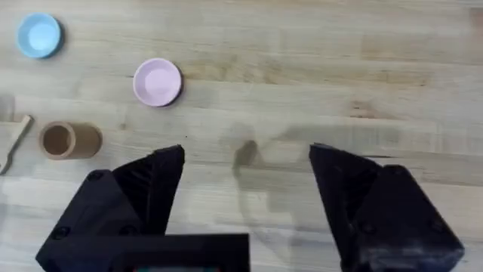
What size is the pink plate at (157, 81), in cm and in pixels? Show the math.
Actual span ~ 8.2 cm
Opposite edges: (133, 82), (183, 82)
Span in the image = 183 - 133 = 50 px
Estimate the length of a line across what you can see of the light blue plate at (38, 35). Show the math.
Actual span ~ 8.2 cm
Opposite edges: (16, 35), (63, 35)
Span in the image = 63 - 16 = 47 px
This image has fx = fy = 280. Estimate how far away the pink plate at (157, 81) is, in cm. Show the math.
Distance = focal length * actual span / span in the image = 280 * 8.2 / 50 = 45.9 cm
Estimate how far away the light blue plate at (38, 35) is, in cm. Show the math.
Distance = focal length * actual span / span in the image = 280 * 8.2 / 47 = 48.9 cm
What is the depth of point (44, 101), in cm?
47.1
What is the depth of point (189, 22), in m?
0.461
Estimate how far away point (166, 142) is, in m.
0.450
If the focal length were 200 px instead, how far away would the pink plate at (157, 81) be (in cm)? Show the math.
Distance = focal length * actual span / span in the image = 200 * 8.2 / 50 = 32.8 cm
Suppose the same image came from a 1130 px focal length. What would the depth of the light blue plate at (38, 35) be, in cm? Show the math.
Distance = focal length * actual span / span in the image = 1130 * 8.2 / 47 = 197.1 cm
